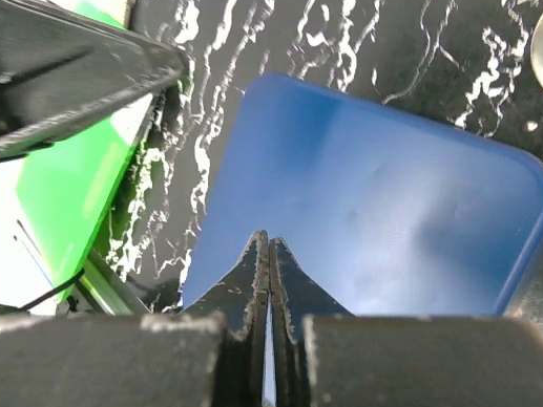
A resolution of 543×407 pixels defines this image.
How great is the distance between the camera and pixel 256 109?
0.252m

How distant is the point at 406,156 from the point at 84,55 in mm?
145

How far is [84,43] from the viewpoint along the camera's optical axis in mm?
160

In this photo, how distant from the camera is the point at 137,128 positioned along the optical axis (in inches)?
16.65

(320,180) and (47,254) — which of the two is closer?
(320,180)

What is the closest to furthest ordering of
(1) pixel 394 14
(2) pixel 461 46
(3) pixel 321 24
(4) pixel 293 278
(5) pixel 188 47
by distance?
(4) pixel 293 278, (2) pixel 461 46, (1) pixel 394 14, (3) pixel 321 24, (5) pixel 188 47

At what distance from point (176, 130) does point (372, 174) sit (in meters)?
0.267

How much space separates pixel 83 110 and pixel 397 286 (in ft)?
0.514

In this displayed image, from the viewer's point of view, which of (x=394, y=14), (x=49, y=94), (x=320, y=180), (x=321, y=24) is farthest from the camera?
(x=321, y=24)

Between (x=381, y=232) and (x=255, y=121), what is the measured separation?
10.5 cm

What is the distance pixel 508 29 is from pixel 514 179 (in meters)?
0.115

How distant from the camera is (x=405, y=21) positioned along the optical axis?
10.38 inches

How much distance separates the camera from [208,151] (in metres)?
0.384

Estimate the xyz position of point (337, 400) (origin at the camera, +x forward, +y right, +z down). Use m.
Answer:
(0.030, 0.005, 0.014)

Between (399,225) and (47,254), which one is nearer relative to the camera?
(399,225)

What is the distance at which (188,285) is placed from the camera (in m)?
0.289

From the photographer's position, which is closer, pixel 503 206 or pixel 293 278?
pixel 293 278

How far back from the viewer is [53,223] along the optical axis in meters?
0.544

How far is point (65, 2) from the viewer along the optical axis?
1.824 ft

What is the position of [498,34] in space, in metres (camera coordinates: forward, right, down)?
(0.229, 0.129, -0.097)

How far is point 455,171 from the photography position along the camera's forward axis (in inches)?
6.91

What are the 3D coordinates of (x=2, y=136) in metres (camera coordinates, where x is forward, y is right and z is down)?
(0.156, -0.103, -0.026)

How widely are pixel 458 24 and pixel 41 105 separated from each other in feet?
0.756
